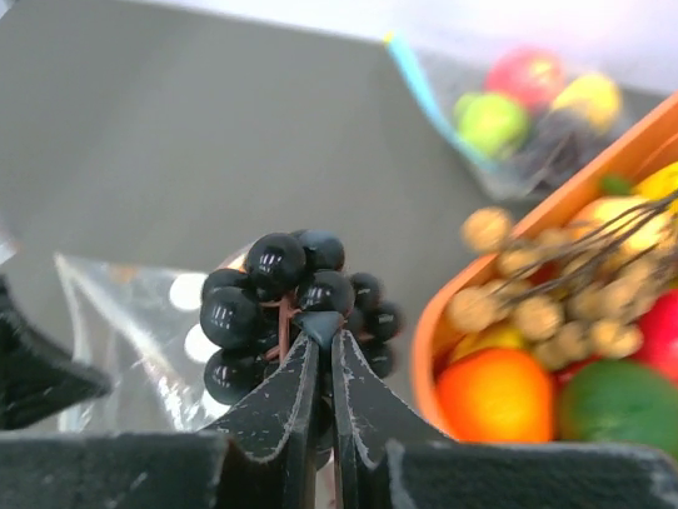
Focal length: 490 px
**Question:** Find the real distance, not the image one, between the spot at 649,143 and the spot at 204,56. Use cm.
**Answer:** 55.5

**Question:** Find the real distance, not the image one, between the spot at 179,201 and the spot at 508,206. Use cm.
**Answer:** 36.6

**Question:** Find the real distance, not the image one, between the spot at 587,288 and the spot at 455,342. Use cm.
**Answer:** 9.4

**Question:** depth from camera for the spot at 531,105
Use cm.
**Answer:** 50.7

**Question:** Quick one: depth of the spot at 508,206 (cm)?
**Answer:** 52.6

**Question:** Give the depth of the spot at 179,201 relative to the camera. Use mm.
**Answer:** 563

